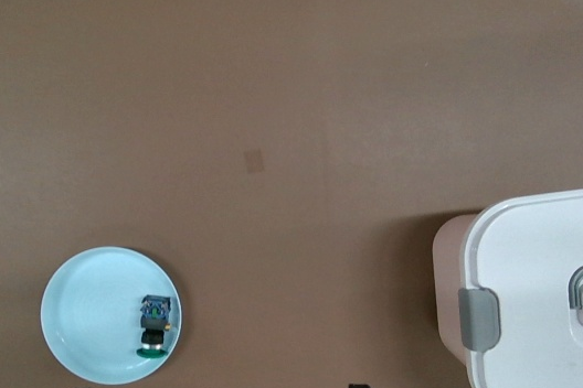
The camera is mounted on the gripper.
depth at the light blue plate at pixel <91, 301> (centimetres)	57.5
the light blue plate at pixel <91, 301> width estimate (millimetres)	183
